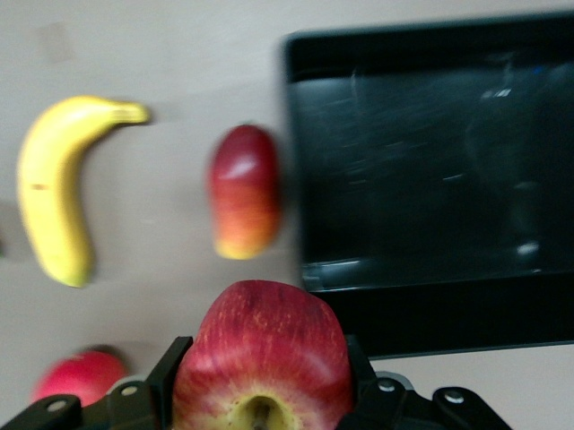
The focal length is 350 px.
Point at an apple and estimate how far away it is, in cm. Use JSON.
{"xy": [265, 366], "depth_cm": 11.5}
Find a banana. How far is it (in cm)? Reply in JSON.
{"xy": [58, 138], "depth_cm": 29.0}
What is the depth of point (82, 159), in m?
0.329
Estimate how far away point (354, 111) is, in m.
0.319
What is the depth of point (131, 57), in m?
0.304
